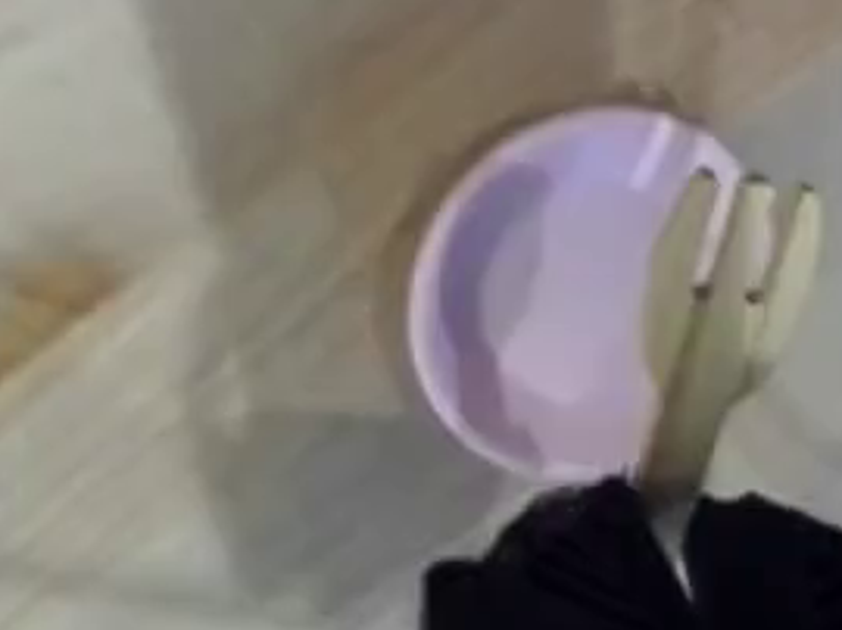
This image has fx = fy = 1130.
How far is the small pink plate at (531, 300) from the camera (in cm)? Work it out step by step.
Physical span ≈ 7.8 cm
Opposite edges: (488, 461), (618, 106)
Span in the image = √((618 - 488)² + (461 - 106)²) = 378 px
Depth = focal length · physical span / span in the image = 1130 · 7.8 / 378 = 23.3 cm
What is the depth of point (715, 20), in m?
0.227
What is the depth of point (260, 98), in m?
0.217
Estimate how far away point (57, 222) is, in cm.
22.0
